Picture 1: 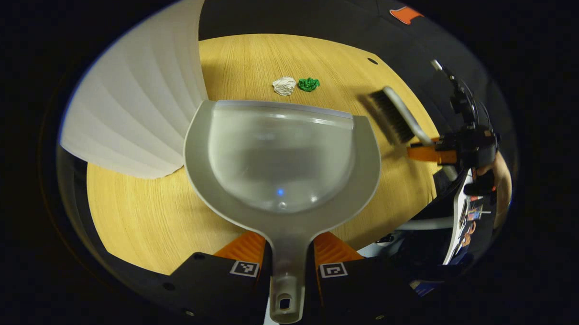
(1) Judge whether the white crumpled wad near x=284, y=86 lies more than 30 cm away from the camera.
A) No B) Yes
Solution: A)
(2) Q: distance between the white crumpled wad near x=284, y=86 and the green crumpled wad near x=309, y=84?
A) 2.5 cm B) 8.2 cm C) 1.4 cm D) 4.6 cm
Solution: D)
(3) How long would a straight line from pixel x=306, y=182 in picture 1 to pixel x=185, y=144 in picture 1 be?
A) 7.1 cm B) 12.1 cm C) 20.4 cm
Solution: B)
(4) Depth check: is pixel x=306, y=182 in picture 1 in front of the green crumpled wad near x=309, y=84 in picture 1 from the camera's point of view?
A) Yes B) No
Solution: A)
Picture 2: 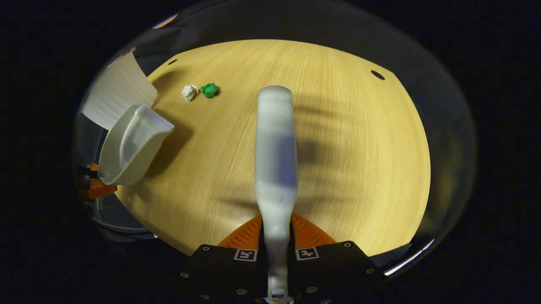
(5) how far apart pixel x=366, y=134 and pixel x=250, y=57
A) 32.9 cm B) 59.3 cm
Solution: A)
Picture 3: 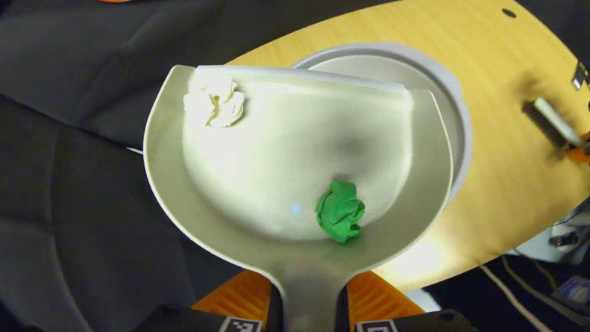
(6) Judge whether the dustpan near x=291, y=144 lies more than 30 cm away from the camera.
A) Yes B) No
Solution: B)
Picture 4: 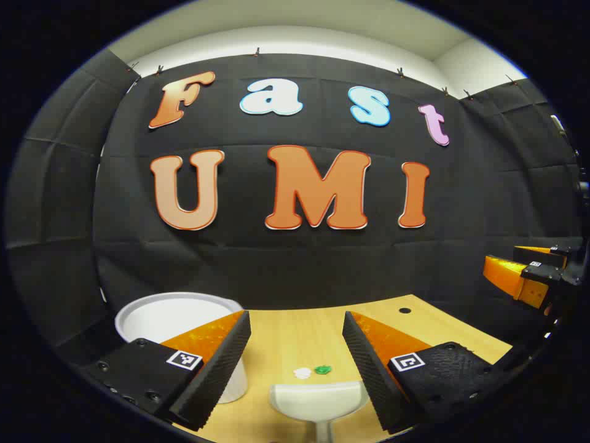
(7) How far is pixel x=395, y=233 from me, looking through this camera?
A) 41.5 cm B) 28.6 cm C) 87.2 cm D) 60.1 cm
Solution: D)
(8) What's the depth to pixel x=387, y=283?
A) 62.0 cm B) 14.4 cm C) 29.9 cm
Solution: A)
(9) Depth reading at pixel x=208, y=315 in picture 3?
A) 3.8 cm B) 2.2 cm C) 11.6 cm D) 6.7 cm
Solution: D)
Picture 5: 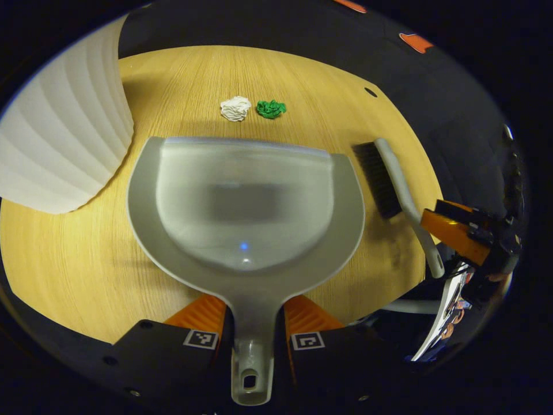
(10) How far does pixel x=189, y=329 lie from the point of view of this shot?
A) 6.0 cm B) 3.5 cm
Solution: A)
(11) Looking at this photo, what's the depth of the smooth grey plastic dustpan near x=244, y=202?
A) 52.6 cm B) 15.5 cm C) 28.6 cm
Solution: B)
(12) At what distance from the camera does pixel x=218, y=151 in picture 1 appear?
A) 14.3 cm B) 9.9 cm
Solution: A)
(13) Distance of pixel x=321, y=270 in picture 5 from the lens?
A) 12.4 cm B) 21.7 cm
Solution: A)
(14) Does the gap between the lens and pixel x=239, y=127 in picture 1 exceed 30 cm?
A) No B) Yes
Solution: A)
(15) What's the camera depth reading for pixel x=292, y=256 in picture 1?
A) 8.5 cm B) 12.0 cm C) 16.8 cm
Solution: A)
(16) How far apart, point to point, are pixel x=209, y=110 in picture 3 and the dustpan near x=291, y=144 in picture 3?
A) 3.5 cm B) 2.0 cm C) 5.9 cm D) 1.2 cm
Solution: C)
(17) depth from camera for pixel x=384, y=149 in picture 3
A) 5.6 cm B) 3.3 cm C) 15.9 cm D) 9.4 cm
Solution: C)
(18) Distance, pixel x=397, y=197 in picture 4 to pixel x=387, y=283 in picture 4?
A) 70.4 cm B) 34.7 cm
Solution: B)
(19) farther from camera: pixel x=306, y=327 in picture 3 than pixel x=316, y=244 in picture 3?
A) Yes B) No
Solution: B)
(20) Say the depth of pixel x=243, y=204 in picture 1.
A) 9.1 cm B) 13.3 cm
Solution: B)
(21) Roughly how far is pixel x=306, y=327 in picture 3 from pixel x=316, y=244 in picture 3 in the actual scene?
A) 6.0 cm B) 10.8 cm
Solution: A)
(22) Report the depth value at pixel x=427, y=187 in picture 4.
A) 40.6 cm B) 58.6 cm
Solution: B)
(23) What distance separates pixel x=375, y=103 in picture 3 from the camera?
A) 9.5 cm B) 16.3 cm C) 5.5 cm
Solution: B)
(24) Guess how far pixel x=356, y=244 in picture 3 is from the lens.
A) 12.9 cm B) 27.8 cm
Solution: A)
